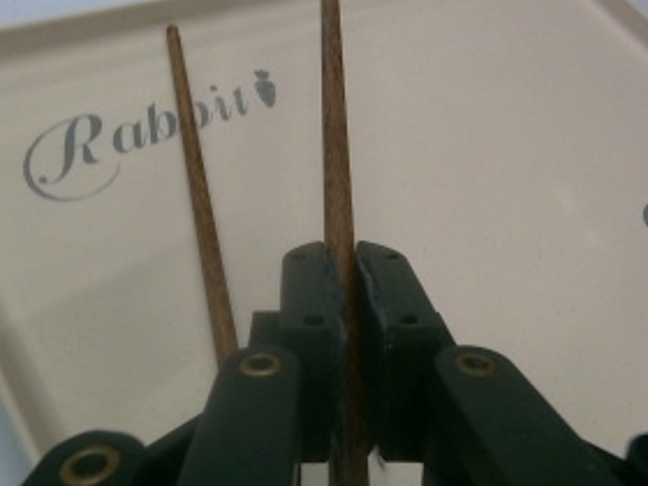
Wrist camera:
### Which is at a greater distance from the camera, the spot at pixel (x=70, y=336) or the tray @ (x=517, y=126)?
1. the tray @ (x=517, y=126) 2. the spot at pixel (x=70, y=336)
1. the tray @ (x=517, y=126)

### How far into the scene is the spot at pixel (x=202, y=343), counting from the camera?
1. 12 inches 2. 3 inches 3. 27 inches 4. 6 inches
4. 6 inches

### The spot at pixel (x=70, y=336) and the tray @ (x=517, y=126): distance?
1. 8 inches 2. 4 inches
1. 8 inches

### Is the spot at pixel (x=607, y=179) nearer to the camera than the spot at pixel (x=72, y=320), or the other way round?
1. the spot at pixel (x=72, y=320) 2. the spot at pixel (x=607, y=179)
1. the spot at pixel (x=72, y=320)

